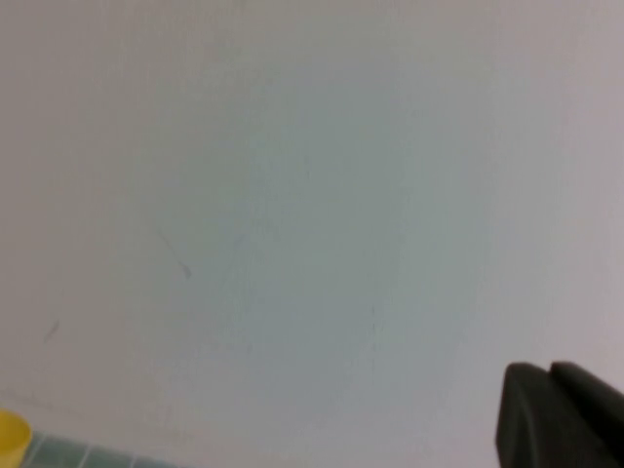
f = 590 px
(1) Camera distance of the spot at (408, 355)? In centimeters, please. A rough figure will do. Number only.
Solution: 55
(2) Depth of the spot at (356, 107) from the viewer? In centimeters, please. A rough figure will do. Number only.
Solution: 49
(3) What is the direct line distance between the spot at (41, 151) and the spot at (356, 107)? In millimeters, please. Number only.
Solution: 275
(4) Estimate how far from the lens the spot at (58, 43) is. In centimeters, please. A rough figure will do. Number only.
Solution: 49
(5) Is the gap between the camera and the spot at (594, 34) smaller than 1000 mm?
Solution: Yes
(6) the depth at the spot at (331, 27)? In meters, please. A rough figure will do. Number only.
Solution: 0.48
